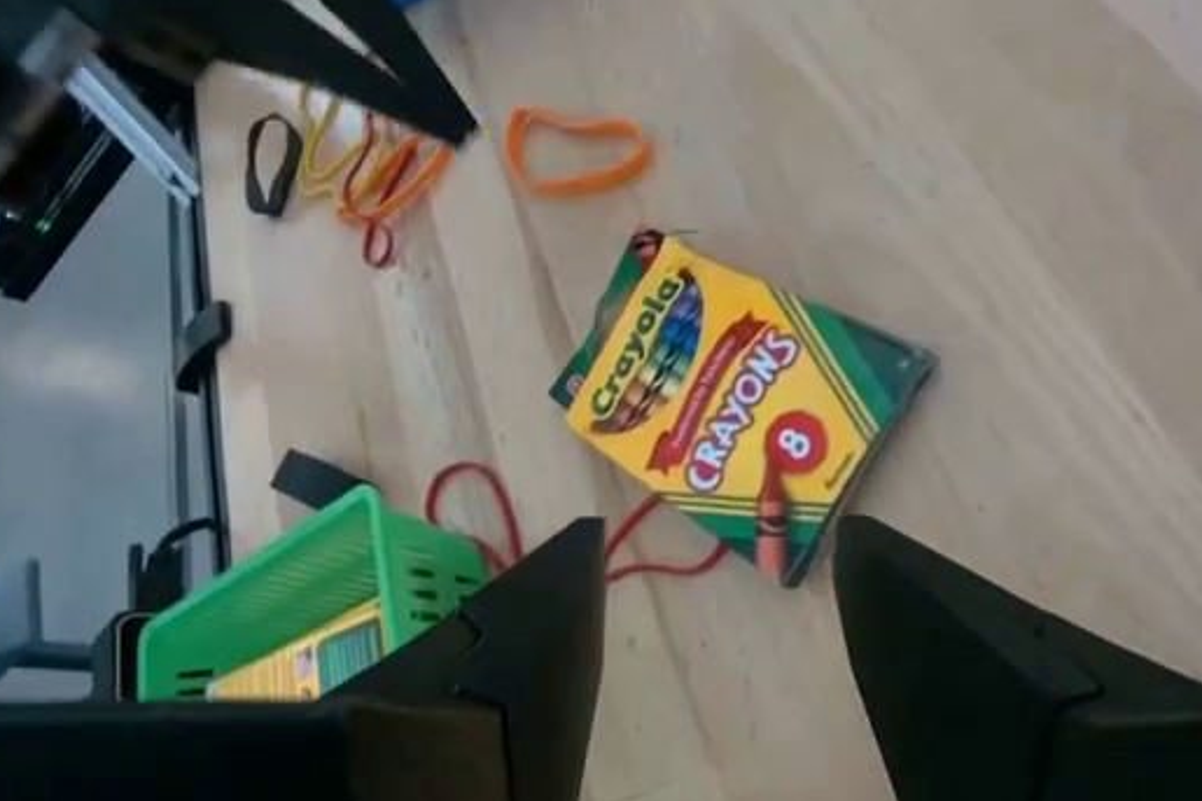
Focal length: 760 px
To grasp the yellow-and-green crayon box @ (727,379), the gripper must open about 68mm.
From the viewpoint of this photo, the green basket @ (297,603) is 284mm away.
